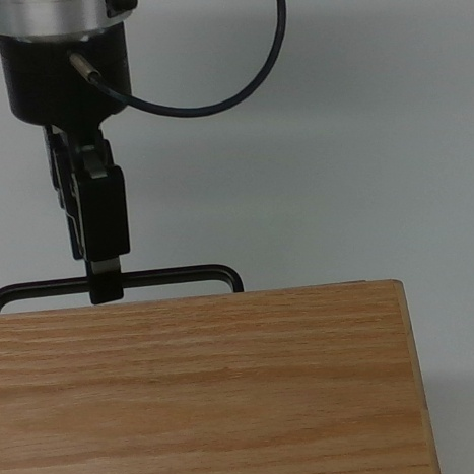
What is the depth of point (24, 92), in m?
0.527
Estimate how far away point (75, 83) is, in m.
0.520
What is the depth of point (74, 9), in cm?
49.6
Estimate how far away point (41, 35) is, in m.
0.512
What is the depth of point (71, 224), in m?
0.633
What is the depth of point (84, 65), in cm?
51.8
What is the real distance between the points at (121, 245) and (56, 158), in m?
0.068
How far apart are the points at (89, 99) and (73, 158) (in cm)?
3.6
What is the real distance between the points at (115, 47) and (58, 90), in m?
0.043
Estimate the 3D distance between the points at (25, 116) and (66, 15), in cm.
7.1
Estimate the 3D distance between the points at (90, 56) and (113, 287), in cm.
14.8
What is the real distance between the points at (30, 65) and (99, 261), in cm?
12.7
